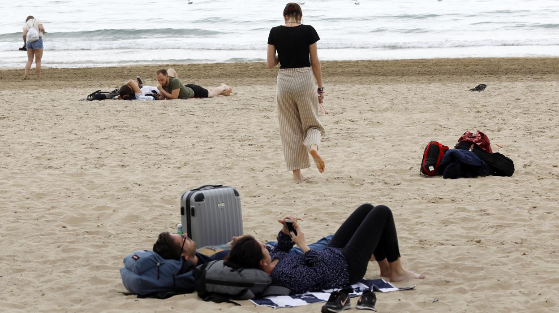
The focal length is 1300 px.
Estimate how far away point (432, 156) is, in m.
14.039
